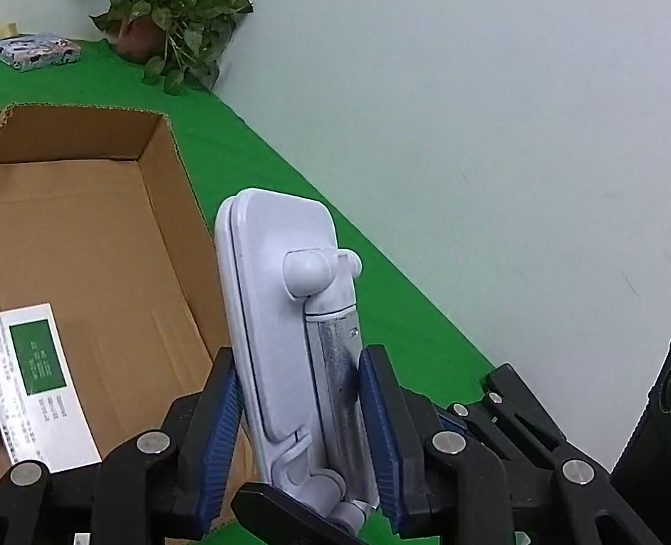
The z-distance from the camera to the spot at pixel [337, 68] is 30.9 inches.
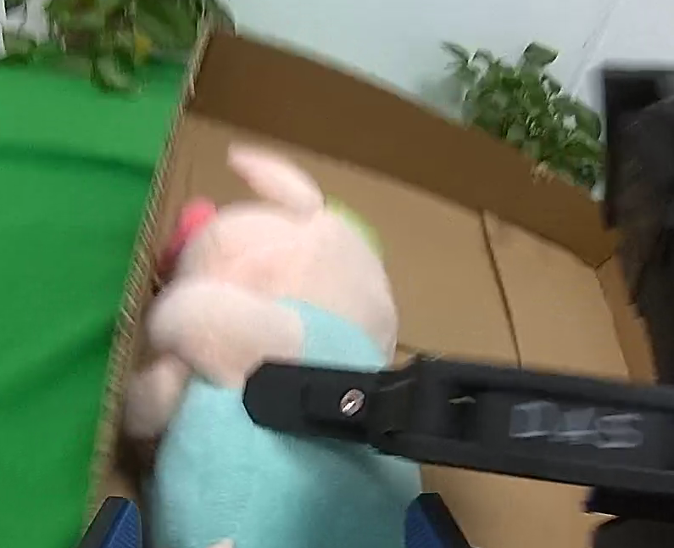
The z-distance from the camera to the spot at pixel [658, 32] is 41.6 inches.
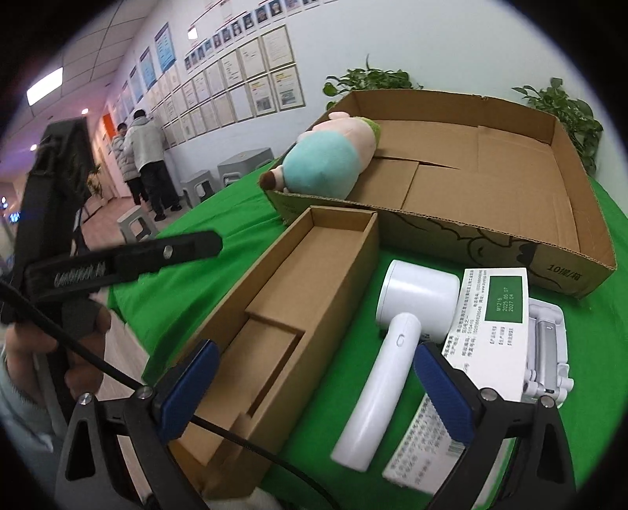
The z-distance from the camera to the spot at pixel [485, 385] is 3.9 inches.
